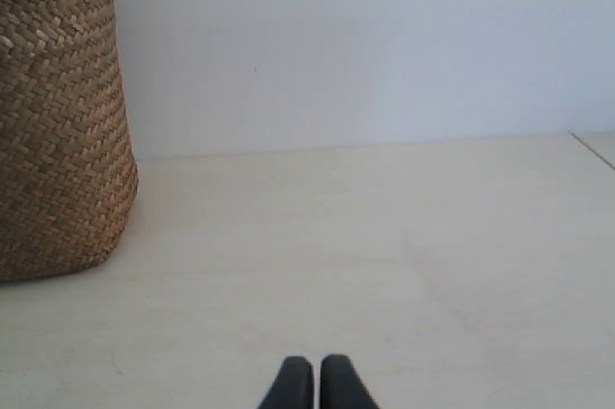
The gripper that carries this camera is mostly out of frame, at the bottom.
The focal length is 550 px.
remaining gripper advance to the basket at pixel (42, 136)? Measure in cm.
31.3 cm.

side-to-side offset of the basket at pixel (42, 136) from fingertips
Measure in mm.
Left by 200 mm.

